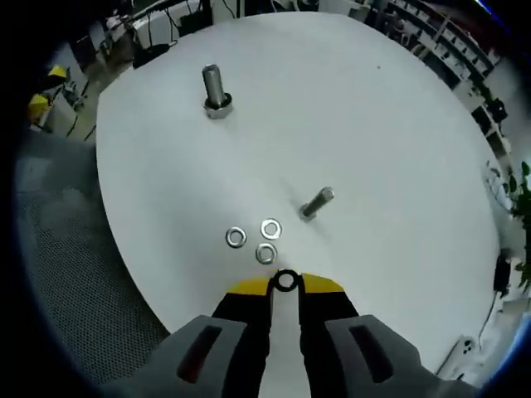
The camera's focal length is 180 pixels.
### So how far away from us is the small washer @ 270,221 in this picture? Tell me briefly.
16.2 cm, roughly.

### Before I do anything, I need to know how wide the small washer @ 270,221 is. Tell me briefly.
Approximately 1.9 cm.

